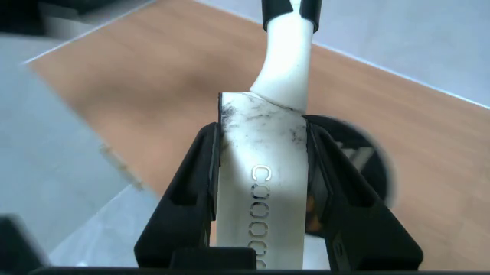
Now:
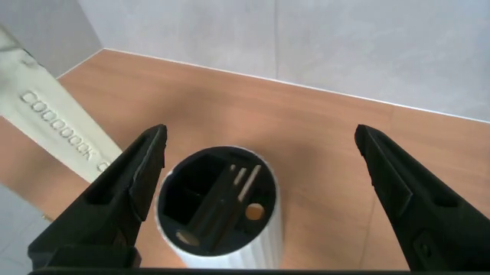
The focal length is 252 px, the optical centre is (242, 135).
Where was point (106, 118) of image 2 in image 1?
[173, 63]
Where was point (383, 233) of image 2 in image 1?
[474, 255]
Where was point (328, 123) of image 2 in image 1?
[419, 117]
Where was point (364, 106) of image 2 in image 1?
[467, 107]
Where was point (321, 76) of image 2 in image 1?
[421, 62]
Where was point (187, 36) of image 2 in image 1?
out of view
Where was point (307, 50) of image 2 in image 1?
[416, 28]
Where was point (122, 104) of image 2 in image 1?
[190, 52]
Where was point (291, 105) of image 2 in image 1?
[376, 88]
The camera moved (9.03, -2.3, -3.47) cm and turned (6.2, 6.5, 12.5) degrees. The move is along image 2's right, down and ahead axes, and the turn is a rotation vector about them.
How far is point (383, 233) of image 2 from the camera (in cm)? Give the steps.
In image 1: (474, 255)
Lens distortion: small
With the camera's turn undone = (474, 255) rotated by (-6.2, -6.5, -12.5) degrees = (456, 228)
Parallax in x = 456 − 383 = 73 px
Pixels from centre = 456 − 242 = 214 px
Depth = (focal length × move right − pixels from centre × move ahead) / parallax = (252 × 9.03 − 214 × (-3.47)) / 73 = (2275.56 − (-742.58)) / 73 = 3018.14 / 73 = 41.3 cm
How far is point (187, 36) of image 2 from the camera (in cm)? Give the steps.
In image 1: out of view, so can't triangulate
Depth ≈ 75.0 cm
